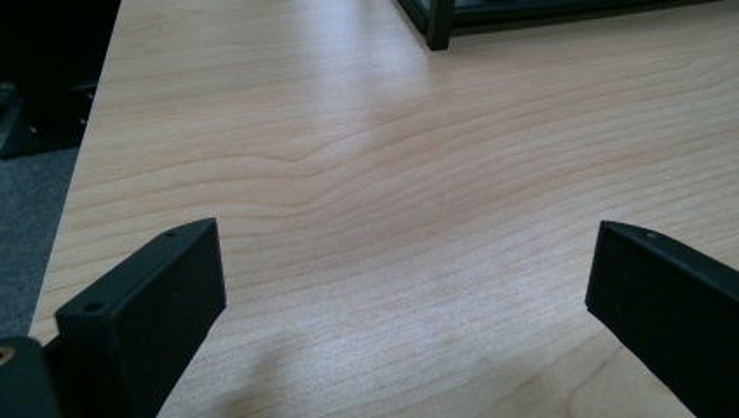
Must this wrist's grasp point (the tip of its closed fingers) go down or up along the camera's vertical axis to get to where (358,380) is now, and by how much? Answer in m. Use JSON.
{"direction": "down", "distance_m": 0.041}

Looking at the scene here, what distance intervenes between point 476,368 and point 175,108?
0.17m

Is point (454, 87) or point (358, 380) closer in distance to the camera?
point (358, 380)

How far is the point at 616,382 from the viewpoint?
0.343 ft

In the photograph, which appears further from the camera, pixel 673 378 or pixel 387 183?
pixel 387 183

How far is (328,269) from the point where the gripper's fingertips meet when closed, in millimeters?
30

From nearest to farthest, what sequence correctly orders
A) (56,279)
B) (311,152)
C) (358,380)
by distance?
1. (358,380)
2. (56,279)
3. (311,152)

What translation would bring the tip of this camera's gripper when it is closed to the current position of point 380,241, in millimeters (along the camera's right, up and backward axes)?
(-6, -4, -21)

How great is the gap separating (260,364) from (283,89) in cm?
13.6

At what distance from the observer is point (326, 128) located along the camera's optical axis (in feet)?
0.57

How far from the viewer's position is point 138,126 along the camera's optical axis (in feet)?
0.58

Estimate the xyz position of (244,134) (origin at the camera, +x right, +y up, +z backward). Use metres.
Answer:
(-0.056, 0.034, -0.171)

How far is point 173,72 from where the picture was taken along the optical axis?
8.03 inches

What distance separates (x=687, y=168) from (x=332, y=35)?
19.1 centimetres

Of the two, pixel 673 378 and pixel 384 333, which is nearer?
pixel 673 378

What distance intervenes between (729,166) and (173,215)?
224mm

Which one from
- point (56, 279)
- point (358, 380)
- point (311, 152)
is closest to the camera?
point (358, 380)

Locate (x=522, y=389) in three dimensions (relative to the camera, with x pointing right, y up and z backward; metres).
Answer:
(0.042, -0.050, -0.104)

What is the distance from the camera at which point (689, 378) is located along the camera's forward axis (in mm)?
66

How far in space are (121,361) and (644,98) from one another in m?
0.23

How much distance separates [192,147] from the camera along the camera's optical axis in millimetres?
166

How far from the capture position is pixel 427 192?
0.15 m

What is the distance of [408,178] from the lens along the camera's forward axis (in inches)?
6.04

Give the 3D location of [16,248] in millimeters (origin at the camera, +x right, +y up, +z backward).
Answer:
(-791, -87, -842)

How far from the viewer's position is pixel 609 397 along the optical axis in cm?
10.2

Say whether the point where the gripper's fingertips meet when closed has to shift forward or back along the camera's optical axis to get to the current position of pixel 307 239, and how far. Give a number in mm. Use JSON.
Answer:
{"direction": "forward", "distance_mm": 22}

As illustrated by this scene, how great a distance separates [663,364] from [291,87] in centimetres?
18.0
